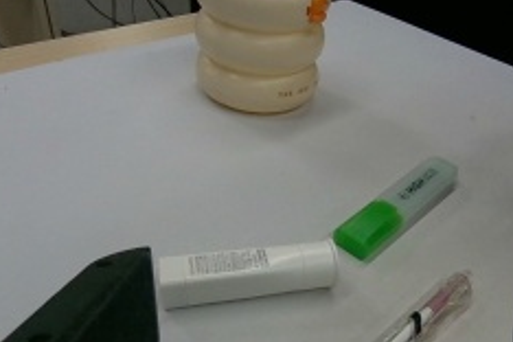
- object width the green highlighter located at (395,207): 1.1 inches
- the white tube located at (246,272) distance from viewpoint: 9.1 inches
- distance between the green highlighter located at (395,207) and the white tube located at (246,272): 4.4 inches
